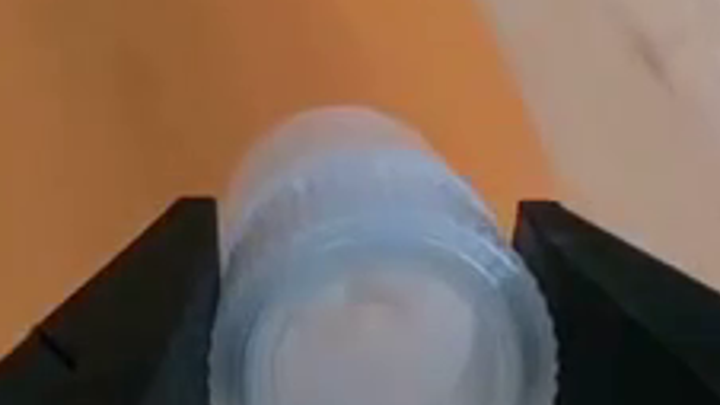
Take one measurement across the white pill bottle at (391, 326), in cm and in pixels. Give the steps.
Actual span ≈ 2.9 cm
Edges: (219, 315), (553, 338)
Apparent span = √((553 - 219)² + (338 - 315)²) = 335 px
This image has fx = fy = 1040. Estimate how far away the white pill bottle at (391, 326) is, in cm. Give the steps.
Depth = focal length × actual span / apparent span = 1040 × 2.9 / 335 = 9.0 cm
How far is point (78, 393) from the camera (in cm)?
6.6
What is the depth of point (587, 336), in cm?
8.4
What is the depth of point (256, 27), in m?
0.260
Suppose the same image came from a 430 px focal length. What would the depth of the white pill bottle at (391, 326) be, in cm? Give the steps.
Depth = focal length × actual span / apparent span = 430 × 2.9 / 335 = 3.7 cm
